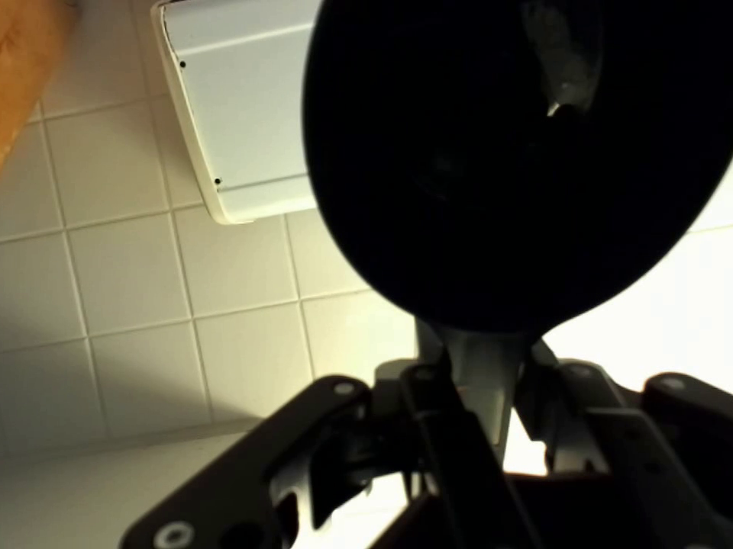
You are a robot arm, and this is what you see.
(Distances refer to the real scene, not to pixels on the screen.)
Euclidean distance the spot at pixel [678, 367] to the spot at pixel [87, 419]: 62.0cm
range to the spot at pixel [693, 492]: 8.0cm
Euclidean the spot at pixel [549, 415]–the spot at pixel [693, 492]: 4.9cm
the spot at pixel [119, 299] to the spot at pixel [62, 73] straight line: 23.3cm
